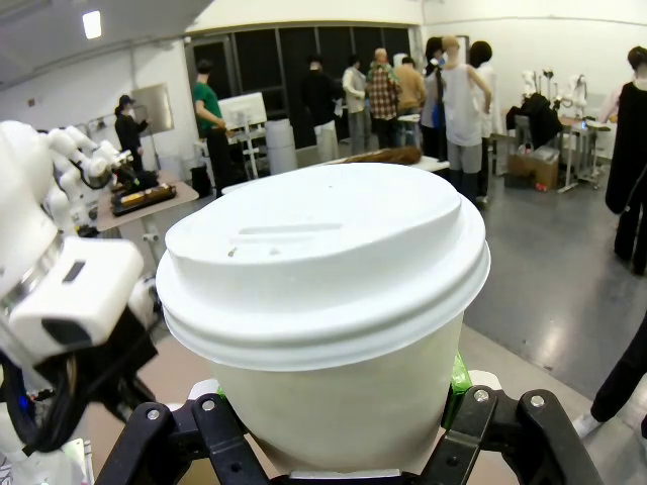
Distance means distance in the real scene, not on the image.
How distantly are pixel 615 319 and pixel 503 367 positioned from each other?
3.070 feet

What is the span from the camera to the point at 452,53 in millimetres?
2453

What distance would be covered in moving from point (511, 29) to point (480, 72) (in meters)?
3.692

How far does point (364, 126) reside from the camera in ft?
16.361

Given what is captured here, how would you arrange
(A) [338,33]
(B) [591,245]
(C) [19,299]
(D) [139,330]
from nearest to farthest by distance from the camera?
(C) [19,299] < (D) [139,330] < (B) [591,245] < (A) [338,33]

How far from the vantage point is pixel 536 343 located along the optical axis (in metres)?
1.791

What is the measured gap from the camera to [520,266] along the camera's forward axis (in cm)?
250.5

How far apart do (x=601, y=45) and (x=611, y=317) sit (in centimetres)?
493.3

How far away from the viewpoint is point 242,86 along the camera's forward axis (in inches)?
233.07

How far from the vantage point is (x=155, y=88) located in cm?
519.5

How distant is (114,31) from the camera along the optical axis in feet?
12.435

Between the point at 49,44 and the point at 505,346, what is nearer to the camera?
the point at 505,346

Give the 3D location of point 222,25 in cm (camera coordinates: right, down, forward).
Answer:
(-167.6, -373.0, 516.7)

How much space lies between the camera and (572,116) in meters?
3.738

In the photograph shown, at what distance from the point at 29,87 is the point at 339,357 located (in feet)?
21.404

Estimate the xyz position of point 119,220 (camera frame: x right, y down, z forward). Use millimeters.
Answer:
(-1081, -158, 1745)

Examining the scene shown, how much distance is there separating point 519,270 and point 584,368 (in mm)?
1053

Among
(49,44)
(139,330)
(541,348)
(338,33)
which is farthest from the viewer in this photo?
(338,33)

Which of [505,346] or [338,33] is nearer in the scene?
[505,346]

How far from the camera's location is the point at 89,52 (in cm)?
434.6

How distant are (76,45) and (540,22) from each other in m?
7.303

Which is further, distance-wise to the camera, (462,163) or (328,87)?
(328,87)

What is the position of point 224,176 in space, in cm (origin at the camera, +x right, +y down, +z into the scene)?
(-120.8, -90.6, 433.5)
